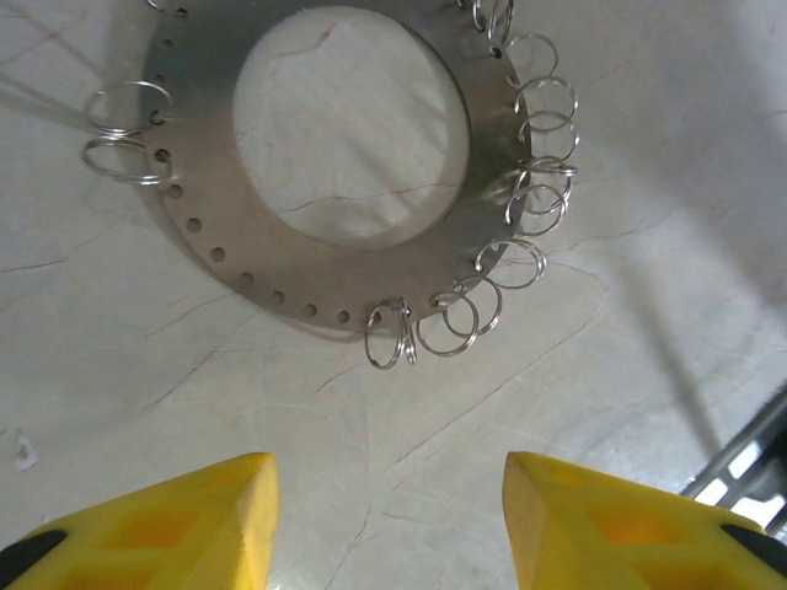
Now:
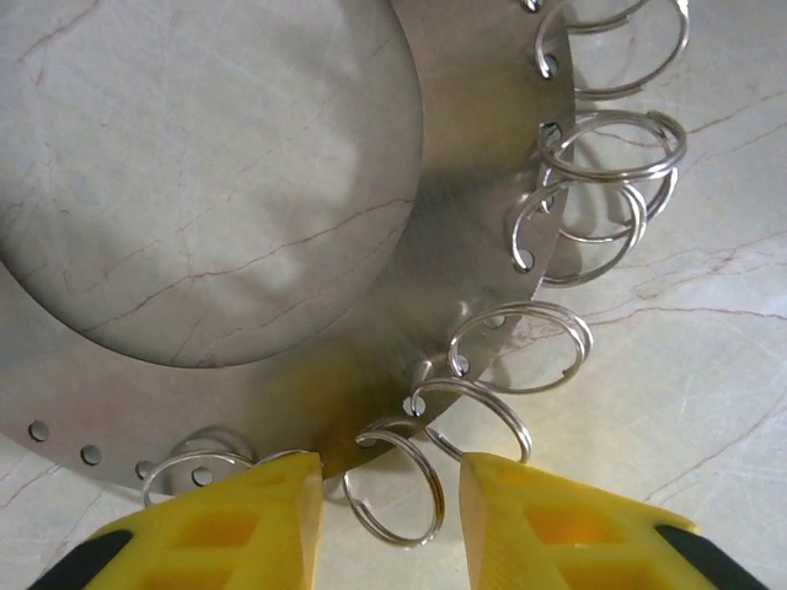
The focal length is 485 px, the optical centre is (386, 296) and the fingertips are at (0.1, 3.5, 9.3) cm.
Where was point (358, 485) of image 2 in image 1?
[426, 328]
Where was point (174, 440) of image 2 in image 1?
[329, 292]
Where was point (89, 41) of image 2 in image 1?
[306, 63]
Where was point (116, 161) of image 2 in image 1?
[305, 125]
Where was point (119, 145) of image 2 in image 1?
[309, 118]
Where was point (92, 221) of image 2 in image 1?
[285, 154]
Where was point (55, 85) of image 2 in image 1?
[282, 78]
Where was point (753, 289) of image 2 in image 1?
[584, 260]
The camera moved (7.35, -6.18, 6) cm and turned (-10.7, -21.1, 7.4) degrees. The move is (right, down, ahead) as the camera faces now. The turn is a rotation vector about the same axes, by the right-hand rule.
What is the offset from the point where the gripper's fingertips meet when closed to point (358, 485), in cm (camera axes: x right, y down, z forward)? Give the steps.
In image 1: (426, 328)
Lens distortion: small
Without the rotation = (426, 328) rotated by (10.7, 21.1, -7.4) degrees = (620, 216)
Parallax in y = 216 − 485 = -269 px
Pixels from centre = 216 − 296 = -80 px
Depth = (focal length × move down − pixels from centre × move ahead) / parallax = (485 × (-6.18) − (-80) × 6) / (-269) = (-2997.3 − (-480)) / (-269) = -2517.3 / (-269) = 9.4 cm
Right of the camera = (x − centre x) × depth / focal length = (358 − 386) × 9.4 / 485 = -0.5 cm
Down from the camera = (y − centre y) × depth / focal length = (485 − 296) × 9.4 / 485 = 3.7 cm
Offset = (right, down, depth) − fingertips = (-0.5, 3.7, 9.4) − (0.1, 3.5, 9.3) = (-0.6, 0.2, 0.1) cm
Between the fingers? yes
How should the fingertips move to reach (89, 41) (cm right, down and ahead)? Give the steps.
In image 1: (306, 63)
Lens distortion: small
Without the rotation = (306, 63) rotated by (10.7, 21.1, -7.4) degrees = (448, -58)
Parallax in x = 448 − 89 = 359 px
Pixels from centre = 448 − 386 = 62 px
Depth = (focal length × move right − pixels from centre × move ahead) / parallax = (485 × 7.35 − 62 × 6) / 359 = (3564.75 − 372) / 359 = 3192.75 / 359 = 8.9 cm
Right of the camera = (x − centre x) × depth / focal length = (89 − 386) × 8.9 / 485 = -5.5 cm
Down from the camera = (y − centre y) × depth / focal length = (41 − 296) × 8.9 / 485 = -4.7 cm
Offset = (right, down, depth) − fingertips = (-5.5, -4.7, 8.9) − (0.1, 3.5, 9.3) = (-5.6, -8.2, -0.4) cm
Between the fingers? no
